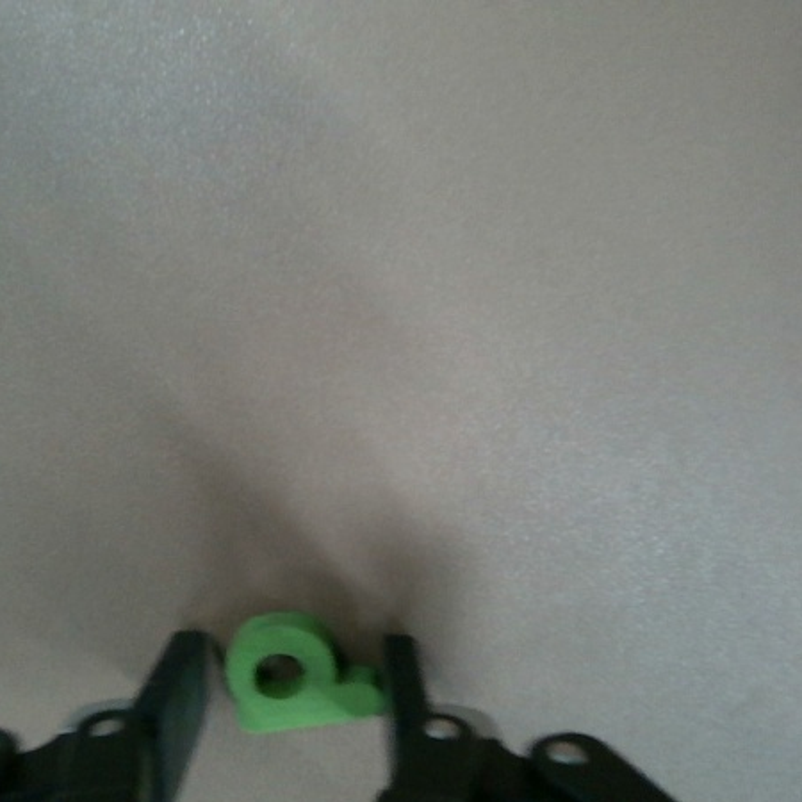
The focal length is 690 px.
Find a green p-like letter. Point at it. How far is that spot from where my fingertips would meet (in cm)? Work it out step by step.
Where the fingertips would meet: pixel (288, 696), depth ≈ 16.4 cm
Green p-like letter: pixel (287, 685), depth ≈ 14.8 cm
Ahead = object depth - fingertip depth = 14.8 - 16.4 = -1.6 cm
Right of the fingertips ≈ 0.1 cm
Down from the fingertips ≈ -0.9 cm
Straight-line distance = √(ahead² + right² + down²) = √((-1.6)² + 0.1² + (-0.9)²) = 1.8 cm
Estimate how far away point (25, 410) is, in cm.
14.7
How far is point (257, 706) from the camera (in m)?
0.14
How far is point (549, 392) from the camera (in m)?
0.14
